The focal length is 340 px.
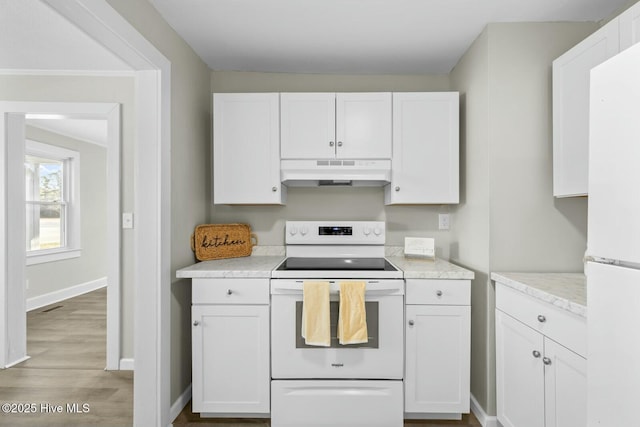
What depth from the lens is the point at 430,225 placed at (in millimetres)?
2697

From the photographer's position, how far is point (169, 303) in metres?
2.00

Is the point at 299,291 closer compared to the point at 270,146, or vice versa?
the point at 299,291

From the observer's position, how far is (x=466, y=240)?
2.32 m

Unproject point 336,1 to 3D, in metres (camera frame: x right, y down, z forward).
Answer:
(0.09, -1.12, 1.81)

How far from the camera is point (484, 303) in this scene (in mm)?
2041

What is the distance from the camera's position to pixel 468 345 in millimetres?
1976

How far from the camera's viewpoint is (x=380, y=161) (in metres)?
2.36

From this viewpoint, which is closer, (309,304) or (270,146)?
(309,304)

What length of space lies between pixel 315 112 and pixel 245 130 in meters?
0.50

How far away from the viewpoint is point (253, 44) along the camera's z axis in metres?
2.27

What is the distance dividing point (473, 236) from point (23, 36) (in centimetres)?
324

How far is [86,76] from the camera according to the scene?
110 inches

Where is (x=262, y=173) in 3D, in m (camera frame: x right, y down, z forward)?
(-0.40, -0.28, 2.37)

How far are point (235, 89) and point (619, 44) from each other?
231 cm

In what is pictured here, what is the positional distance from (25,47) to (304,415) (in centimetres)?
310

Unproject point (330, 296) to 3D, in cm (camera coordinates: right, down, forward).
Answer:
(6, 48, 196)

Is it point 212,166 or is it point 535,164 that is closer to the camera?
point 535,164

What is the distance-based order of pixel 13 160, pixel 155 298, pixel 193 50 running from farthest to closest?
pixel 13 160 > pixel 193 50 > pixel 155 298

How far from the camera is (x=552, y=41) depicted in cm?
196

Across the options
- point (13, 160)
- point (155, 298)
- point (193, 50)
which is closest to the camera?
point (155, 298)

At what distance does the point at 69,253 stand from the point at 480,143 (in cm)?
551

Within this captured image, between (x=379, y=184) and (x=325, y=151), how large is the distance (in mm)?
516
